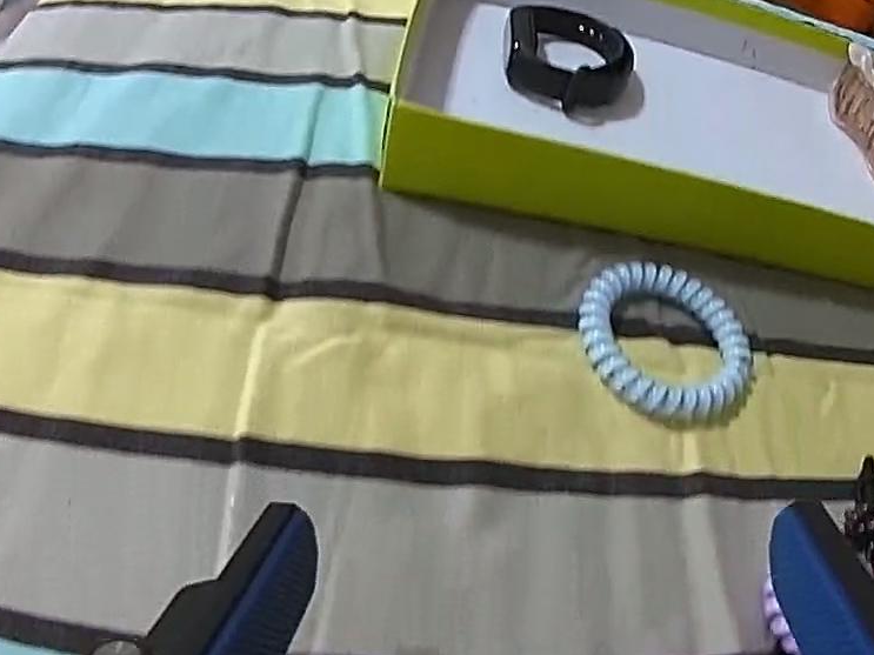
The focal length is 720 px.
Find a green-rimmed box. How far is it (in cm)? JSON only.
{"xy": [724, 148], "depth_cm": 28.8}
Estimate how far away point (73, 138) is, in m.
0.210
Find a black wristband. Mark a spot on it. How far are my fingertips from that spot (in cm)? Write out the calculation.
Where the fingertips would meet: at (538, 507), depth ≈ 13.1 cm
Black wristband: at (599, 85), depth ≈ 27.0 cm
Forward = object depth − fingertip depth = 27.0 − 13.1 = 13.9 cm
Right of the fingertips ≈ 2.3 cm
Down from the fingertips ≈ -12.5 cm
Distance = √(forward² + right² + down²) = √(13.9² + 2.3² + (-12.5)²) = 18.8 cm
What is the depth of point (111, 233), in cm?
19.0
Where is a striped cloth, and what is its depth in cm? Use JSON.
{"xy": [141, 308], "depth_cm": 17.8}
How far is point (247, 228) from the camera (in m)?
0.204
